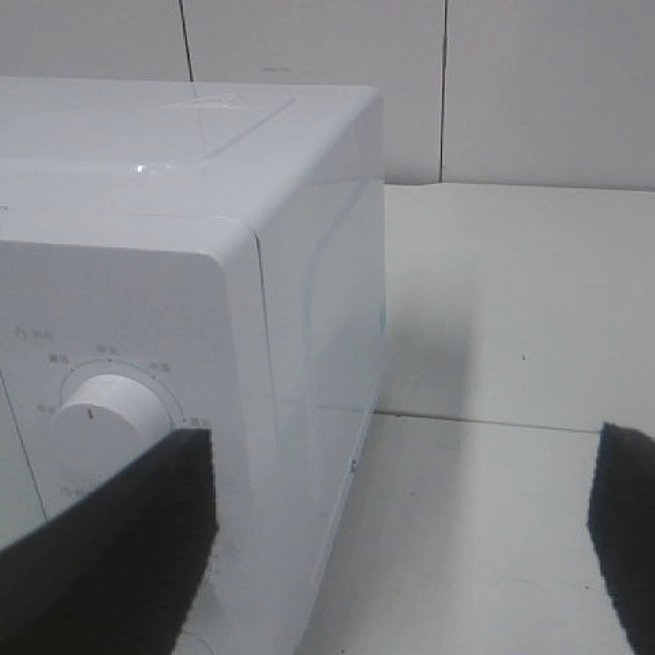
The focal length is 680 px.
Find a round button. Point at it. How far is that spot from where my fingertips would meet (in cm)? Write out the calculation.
Where the fingertips would meet: at (402, 477), depth ≈ 12.0 cm
Round button: at (111, 419), depth ≈ 23.6 cm
Ahead = object depth − fingertip depth = 23.6 − 12.0 = 11.6 cm
Right of the fingertips ≈ -10.0 cm
Down from the fingertips ≈ 1.0 cm
Distance = √(ahead² + right² + down²) = √(11.6² + (-10.0)² + 1.0²) = 15.3 cm
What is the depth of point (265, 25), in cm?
97.9
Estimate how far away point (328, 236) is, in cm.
36.3
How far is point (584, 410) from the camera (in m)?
0.571
